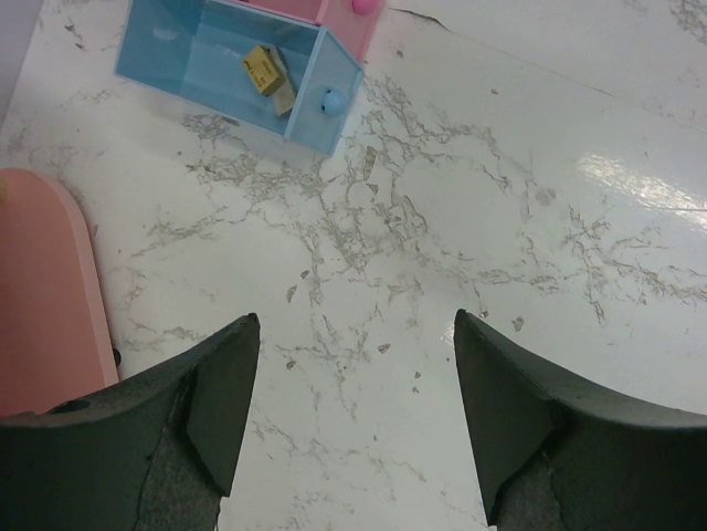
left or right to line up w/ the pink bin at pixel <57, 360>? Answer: I'd say left.
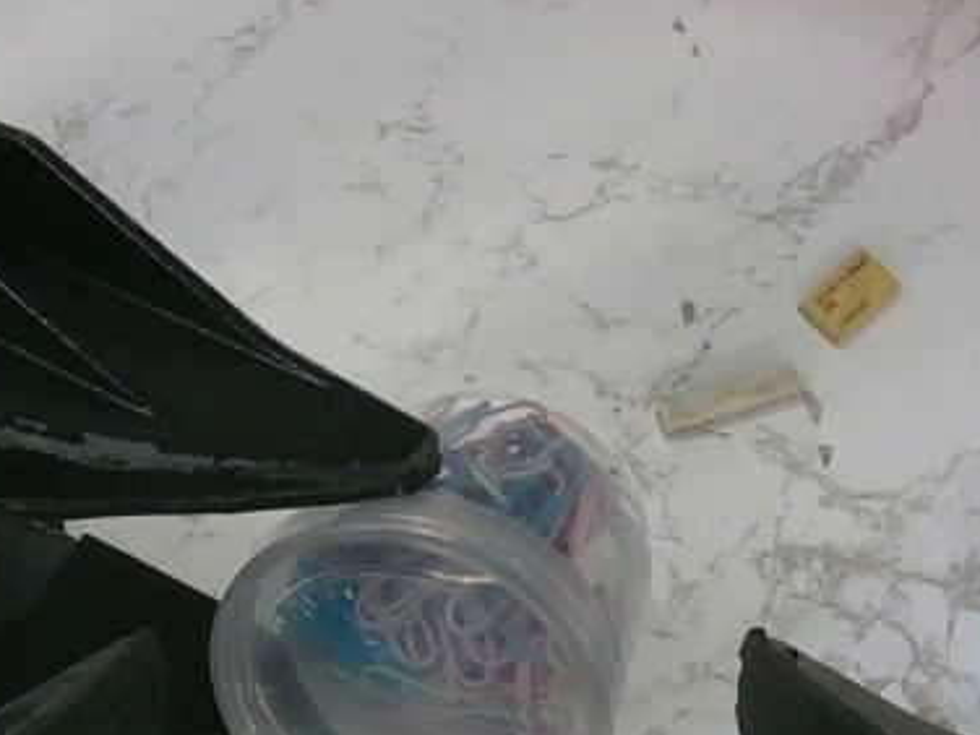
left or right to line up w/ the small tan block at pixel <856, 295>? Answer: I'd say right.
